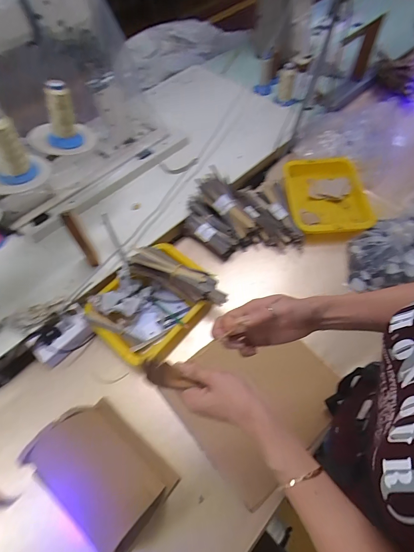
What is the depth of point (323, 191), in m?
0.826
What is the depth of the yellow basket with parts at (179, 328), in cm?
66.4
